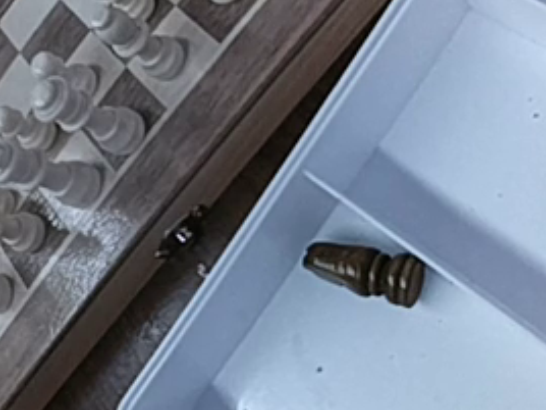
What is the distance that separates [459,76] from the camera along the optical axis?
0.732ft

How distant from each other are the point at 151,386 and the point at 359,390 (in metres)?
0.067

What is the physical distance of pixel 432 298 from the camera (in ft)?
0.699

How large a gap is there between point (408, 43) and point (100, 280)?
0.137 metres

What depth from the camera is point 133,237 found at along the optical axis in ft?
0.804

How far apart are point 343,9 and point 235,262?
9.5 cm

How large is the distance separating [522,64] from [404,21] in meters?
0.045

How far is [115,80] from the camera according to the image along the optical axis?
26.4 centimetres

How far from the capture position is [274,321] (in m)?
0.236

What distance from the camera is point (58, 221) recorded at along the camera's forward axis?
262 mm

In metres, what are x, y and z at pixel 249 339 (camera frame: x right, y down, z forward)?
(-0.008, 0.047, 0.239)

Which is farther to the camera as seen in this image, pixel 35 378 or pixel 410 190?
pixel 35 378

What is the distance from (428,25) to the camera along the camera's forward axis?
21.2 cm

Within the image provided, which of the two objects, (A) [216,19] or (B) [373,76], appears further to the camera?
(A) [216,19]

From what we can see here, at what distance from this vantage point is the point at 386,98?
21.7 centimetres

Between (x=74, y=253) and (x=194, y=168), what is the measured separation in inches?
2.36

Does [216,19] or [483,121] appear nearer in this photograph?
[483,121]

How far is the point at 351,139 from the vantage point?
0.708 ft

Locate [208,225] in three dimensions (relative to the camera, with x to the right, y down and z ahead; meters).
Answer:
(-0.024, 0.008, 0.260)

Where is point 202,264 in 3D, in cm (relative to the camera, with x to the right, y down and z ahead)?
(-2.6, 2.2, 25.8)
